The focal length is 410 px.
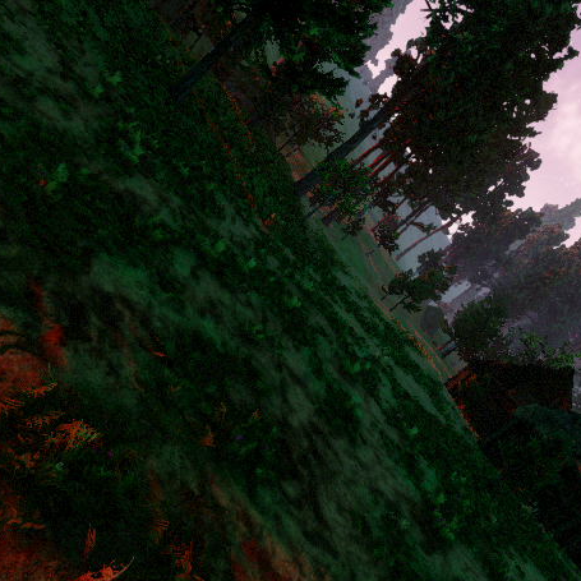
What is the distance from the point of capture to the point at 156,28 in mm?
19522

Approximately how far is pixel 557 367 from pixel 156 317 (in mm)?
64400

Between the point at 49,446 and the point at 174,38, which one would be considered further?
the point at 174,38

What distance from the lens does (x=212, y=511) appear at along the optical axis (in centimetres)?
401

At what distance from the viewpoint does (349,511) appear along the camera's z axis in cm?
666

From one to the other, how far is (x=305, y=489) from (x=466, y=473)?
12169mm

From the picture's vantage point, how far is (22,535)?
7.71ft

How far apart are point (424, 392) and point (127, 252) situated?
1860 cm

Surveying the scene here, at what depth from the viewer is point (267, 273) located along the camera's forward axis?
12.7 metres

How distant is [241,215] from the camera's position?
622 inches

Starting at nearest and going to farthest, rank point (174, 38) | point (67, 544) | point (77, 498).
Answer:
point (67, 544) → point (77, 498) → point (174, 38)

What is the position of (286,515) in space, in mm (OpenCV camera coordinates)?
(-62, 2783, 5194)

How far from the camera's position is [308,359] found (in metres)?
10.2

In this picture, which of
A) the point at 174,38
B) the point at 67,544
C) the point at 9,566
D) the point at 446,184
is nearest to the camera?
the point at 9,566

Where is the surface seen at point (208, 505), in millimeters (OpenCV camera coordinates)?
(-806, 2079, 4024)

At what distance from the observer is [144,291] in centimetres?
611

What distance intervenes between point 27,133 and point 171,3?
113 feet

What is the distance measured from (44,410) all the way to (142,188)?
7251 millimetres

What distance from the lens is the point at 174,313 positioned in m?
6.44

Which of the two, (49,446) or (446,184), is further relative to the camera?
(446,184)

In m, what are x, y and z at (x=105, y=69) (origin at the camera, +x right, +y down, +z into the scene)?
(-5.45, -6.49, 11.50)

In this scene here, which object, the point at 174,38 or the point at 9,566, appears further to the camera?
the point at 174,38

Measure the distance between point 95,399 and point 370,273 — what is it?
49.9 m
